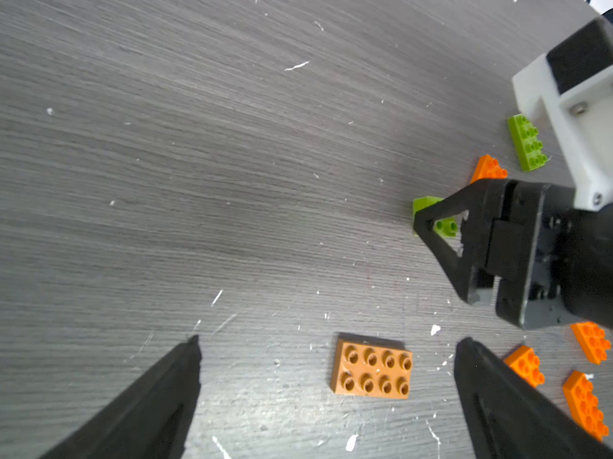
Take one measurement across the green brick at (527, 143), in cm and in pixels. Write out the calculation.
True size ≈ 6.3 cm
Endpoints: (517, 115), (536, 168)
Apparent size = √((536 − 517)² + (168 − 115)²) = 56 px
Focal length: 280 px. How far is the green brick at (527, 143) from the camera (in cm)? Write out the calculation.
Distance = focal length × true size / apparent size = 280 × 6.3 / 56 = 31.5 cm
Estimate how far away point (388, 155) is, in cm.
25.2
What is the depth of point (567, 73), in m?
0.142
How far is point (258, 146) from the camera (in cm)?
20.3
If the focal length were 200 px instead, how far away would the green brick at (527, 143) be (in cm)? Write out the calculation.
Distance = focal length × true size / apparent size = 200 × 6.3 / 56 = 22.5 cm
